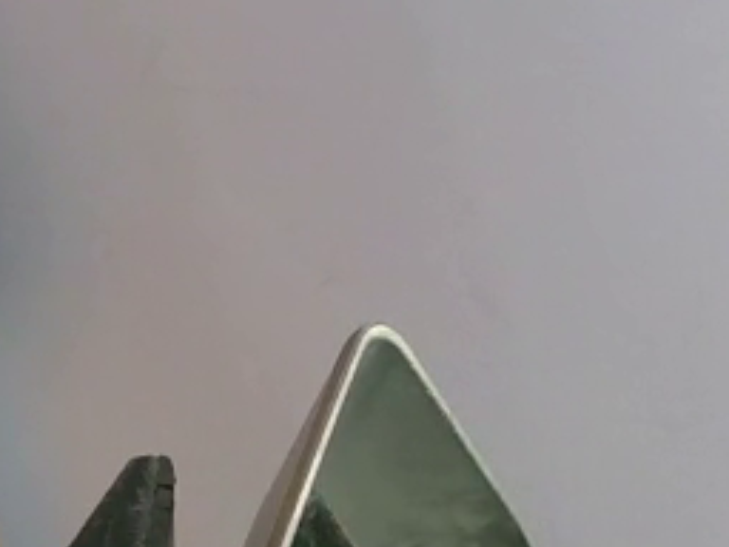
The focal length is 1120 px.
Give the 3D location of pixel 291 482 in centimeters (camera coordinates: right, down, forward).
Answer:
(-0.9, 2.6, 13.7)

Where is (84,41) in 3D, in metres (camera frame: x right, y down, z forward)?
(-0.233, -0.192, 0.918)

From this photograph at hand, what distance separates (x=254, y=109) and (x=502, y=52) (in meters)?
0.196

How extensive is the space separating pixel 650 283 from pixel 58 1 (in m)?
0.526

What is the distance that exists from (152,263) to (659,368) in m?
0.393

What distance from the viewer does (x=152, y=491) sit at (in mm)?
132

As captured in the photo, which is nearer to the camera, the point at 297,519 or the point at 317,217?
the point at 297,519

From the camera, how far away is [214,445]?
85.3 cm

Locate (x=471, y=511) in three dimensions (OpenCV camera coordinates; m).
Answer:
(0.017, 0.039, 0.184)

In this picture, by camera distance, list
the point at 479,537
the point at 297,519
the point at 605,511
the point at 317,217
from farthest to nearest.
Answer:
1. the point at 317,217
2. the point at 605,511
3. the point at 479,537
4. the point at 297,519

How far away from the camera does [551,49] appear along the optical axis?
0.879 metres

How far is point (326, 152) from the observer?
0.884 m

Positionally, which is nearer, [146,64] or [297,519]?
[297,519]

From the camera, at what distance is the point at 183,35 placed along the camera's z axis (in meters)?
0.910

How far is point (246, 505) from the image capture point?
33.22 inches

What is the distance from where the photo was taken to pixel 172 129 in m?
0.899

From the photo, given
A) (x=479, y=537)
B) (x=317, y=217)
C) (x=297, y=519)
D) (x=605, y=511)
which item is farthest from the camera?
(x=317, y=217)

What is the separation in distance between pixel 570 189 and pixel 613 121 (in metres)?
0.060

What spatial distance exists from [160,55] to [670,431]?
49.1 centimetres

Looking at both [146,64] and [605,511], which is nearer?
[605,511]

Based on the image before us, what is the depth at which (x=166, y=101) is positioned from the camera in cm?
90.3

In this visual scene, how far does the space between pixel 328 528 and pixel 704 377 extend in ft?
2.467

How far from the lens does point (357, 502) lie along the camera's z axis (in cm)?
17.0
